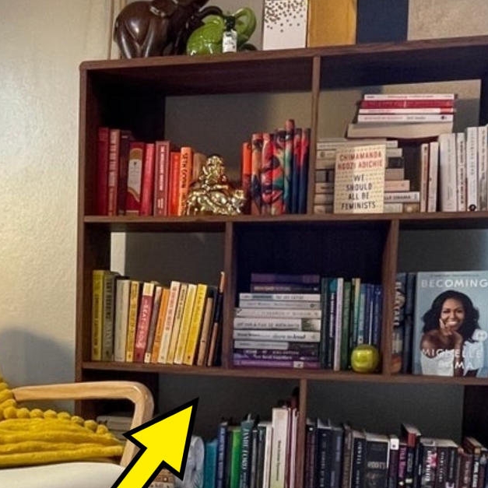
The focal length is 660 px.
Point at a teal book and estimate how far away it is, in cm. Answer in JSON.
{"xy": [234, 466], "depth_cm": 157.1}
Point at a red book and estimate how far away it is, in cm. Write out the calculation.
Pixel: (408, 104)
Opposite edges: (359, 103), (454, 105)
Apparent span = sqrt((454 - 359)^2 + (105 - 103)^2) = 95 px
Physical span ≈ 22.0 cm
Distance from the camera = focal length * physical span / apparent span = 660 * 22.0 / 95 = 152.8 cm
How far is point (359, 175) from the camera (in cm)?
149.3
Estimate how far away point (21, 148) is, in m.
1.865
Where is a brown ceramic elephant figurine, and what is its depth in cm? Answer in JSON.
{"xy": [165, 18], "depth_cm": 157.4}
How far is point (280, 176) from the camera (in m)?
1.527
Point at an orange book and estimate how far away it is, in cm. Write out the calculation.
Pixel: (184, 177)
Opposite edges: (180, 215), (187, 146)
Apparent span = sqrt((187 - 180)^2 + (215 - 146)^2) = 69 px
Physical span ≈ 16.9 cm
Distance from the camera = focal length * physical span / apparent span = 660 * 16.9 / 69 = 161.7 cm
